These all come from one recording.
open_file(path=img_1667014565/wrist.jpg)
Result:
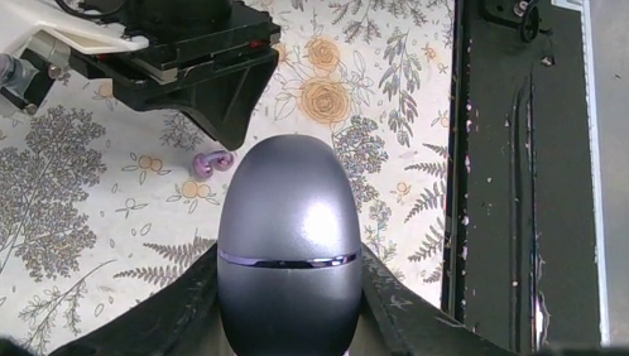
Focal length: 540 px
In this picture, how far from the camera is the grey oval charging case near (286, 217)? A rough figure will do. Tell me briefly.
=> 10 centimetres, roughly.
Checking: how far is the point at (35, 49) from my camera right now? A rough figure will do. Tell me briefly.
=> Maybe 22 centimetres.
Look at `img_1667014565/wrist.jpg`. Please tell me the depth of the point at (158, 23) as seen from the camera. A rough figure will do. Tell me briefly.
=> Depth: 26 centimetres.
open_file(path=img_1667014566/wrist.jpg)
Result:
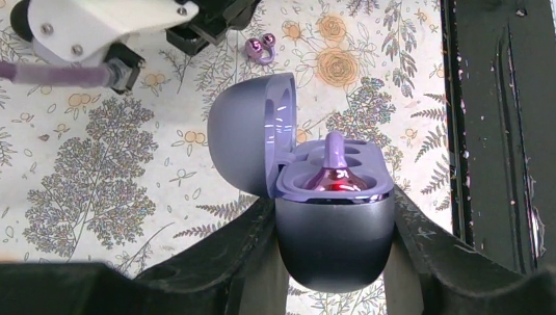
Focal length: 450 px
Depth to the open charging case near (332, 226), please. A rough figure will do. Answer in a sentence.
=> I'd estimate 9 centimetres.
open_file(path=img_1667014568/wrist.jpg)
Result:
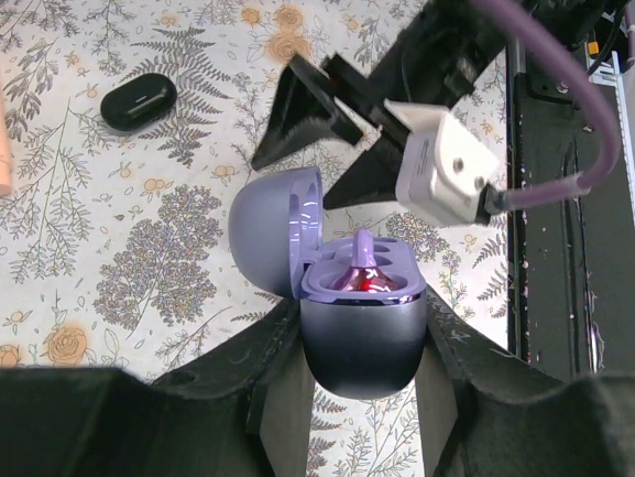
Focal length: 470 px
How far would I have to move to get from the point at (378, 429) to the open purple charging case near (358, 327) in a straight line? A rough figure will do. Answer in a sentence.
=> The distance is about 30 centimetres.
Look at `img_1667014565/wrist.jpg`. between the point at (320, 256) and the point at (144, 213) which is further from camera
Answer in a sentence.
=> The point at (144, 213) sits farther back.
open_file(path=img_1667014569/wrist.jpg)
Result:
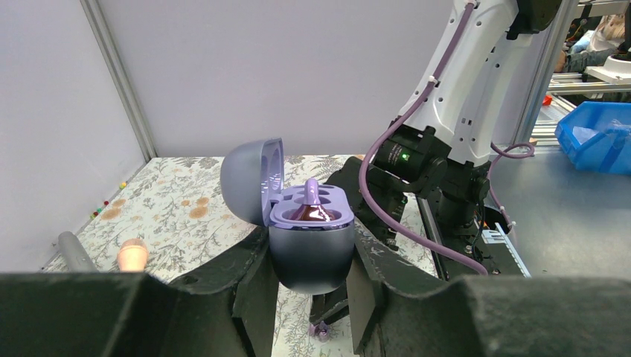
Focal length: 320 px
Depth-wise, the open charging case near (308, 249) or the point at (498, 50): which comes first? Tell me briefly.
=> The open charging case near (308, 249), it seems.
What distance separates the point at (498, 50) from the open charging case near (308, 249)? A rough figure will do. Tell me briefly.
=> approx 45 centimetres
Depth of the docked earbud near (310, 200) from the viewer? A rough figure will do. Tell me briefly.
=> Estimated at 12 centimetres.
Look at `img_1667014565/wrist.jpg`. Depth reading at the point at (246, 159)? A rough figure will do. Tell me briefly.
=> 11 centimetres or so.
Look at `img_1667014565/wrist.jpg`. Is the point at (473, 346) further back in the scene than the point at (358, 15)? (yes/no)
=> No.
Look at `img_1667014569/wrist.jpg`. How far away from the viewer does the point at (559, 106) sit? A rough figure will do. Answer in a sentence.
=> I'd estimate 104 centimetres.
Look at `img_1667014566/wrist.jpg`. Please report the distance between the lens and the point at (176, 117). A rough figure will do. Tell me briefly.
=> Approximately 39 centimetres.
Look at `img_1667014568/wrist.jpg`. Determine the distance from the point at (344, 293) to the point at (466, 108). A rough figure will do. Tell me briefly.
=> Straight line: 44 centimetres.
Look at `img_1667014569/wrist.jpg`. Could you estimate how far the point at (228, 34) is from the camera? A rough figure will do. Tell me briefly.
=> Depth: 75 centimetres.
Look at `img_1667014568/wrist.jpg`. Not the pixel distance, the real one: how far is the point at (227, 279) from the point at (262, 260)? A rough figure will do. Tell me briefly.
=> About 31 centimetres, straight-line.
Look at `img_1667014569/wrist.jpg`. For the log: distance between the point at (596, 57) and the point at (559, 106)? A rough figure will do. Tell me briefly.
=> Just about 37 centimetres.
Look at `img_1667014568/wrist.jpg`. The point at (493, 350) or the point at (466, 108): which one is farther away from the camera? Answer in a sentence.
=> The point at (466, 108) is farther.
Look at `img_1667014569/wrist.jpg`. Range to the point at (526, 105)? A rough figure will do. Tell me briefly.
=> Close to 77 centimetres.
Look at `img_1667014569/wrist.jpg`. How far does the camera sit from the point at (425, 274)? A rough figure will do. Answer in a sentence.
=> I'd estimate 8 centimetres.
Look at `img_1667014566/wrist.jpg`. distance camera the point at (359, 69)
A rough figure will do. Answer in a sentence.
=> It's about 41 centimetres away.
